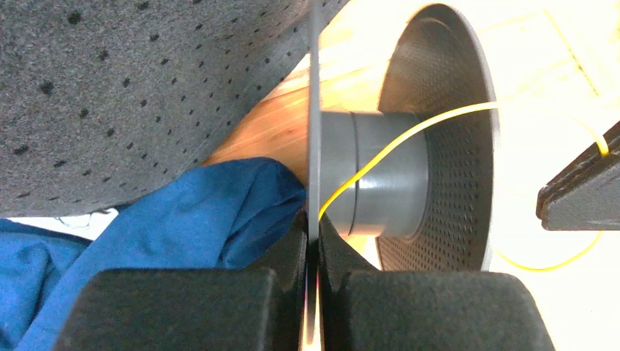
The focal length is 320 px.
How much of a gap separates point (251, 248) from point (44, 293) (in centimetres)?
15.6

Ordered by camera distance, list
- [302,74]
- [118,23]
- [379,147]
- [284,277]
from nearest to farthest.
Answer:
1. [284,277]
2. [118,23]
3. [379,147]
4. [302,74]

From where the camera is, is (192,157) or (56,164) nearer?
(56,164)

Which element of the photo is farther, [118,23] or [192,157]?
[192,157]

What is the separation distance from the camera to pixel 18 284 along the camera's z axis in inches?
8.74

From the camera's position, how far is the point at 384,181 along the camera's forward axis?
0.174 metres

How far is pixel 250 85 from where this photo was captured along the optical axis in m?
0.261

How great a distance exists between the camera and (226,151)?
302mm

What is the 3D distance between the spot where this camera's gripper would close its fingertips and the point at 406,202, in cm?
5.9

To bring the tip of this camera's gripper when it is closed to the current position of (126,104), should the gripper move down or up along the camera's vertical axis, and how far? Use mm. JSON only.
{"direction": "up", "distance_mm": 50}

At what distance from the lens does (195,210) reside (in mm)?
230

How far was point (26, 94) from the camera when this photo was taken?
0.089m

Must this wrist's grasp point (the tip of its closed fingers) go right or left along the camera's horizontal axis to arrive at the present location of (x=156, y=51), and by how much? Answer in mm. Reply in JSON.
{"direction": "left", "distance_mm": 66}

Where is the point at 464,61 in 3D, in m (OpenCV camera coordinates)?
(0.069, -0.054, 0.144)

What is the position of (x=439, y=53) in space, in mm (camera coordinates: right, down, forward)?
(65, -66, 166)

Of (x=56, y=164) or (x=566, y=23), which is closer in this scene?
(x=56, y=164)

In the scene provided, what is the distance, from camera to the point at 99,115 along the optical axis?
123mm

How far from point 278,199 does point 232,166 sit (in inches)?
1.89

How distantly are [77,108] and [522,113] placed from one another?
409 millimetres

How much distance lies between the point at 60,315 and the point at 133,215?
8.0 cm

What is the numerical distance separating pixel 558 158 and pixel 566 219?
0.312 meters

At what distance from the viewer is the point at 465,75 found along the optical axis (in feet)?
0.470

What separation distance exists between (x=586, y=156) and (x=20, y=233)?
0.329 metres

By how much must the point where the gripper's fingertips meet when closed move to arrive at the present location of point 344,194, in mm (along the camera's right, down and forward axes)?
(17, -10, 23)

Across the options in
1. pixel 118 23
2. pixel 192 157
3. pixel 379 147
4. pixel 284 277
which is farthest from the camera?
pixel 192 157

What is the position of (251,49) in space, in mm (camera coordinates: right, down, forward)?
(-45, -92, 223)

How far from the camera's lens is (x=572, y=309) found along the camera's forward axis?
0.313 m
